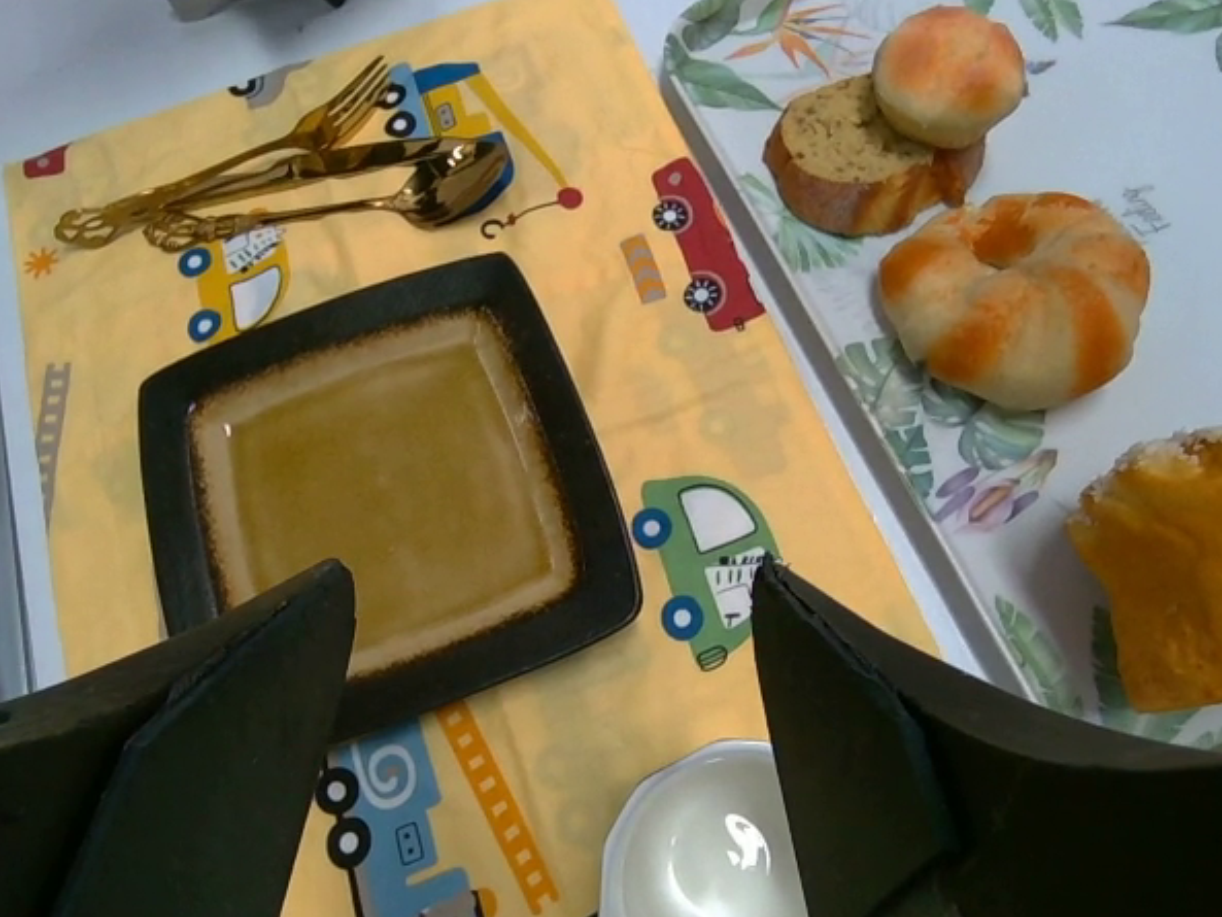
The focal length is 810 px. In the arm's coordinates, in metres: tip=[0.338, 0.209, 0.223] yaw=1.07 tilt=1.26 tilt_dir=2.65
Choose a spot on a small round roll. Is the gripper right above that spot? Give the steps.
Small round roll: pixel (948, 69)
Where the gripper would land: (595, 707)
Gap right in the picture ≈ 0.160 m
Gap up in the picture ≈ 0.266 m
Picture right, in the arm's axes = (cos(yaw), sin(yaw)) = (cos(1.07), sin(1.07)) = (0.480, 0.877)
Picture up, in the arm's axes = (-sin(yaw), cos(yaw)) = (-0.877, 0.480)
Move = gap right × picture right + gap up × picture up = 0.160 × (0.480, 0.877) + 0.266 × (-0.877, 0.480) = (-0.156, 0.268) m
Target = tip + move = (0.338, 0.209) + (-0.156, 0.268) = (0.182, 0.477) m
Length of the move = √((-0.156)² + 0.268²) = 0.310 m
Lined up (within 0.02 m)? 0.310 ≥ 0.02, so no
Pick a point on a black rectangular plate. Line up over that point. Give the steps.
Black rectangular plate: pixel (600, 602)
Where the gripper would land: (595, 707)
Gap right in the picture ≈ 0.003 m
Gap up in the picture ≈ 0.040 m
Picture right, in the arm's axes = (cos(yaw), sin(yaw)) = (cos(1.07), sin(1.07)) = (0.480, 0.877)
Picture up, in the arm's axes = (-sin(yaw), cos(yaw)) = (-0.877, 0.480)
Move = gap right × picture right + gap up × picture up = 0.003 × (0.480, 0.877) + 0.040 × (-0.877, 0.480) = (-0.034, 0.022) m
Target = tip + move = (0.338, 0.209) + (-0.034, 0.022) = (0.304, 0.231) m
Length of the move = √((-0.034)² + 0.022²) = 0.040 m
Lined up to begin with (within 0.02 m)? 0.040 ≥ 0.02, so no
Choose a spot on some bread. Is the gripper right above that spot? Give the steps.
Bread: pixel (854, 180)
Where the gripper would land: (595, 707)
Gap right in the picture ≈ 0.125 m
Gap up in the picture ≈ 0.238 m
Picture right, in the arm's axes = (cos(yaw), sin(yaw)) = (cos(1.07), sin(1.07)) = (0.480, 0.877)
Picture up, in the arm's axes = (-sin(yaw), cos(yaw)) = (-0.877, 0.480)
Move = gap right × picture right + gap up × picture up = 0.125 × (0.480, 0.877) + 0.238 × (-0.877, 0.480) = (-0.149, 0.224) m
Target = tip + move = (0.338, 0.209) + (-0.149, 0.224) = (0.189, 0.433) m
Length of the move = √((-0.149)² + 0.224²) = 0.269 m
Lined up (within 0.02 m)? 0.269 ≥ 0.02, so no
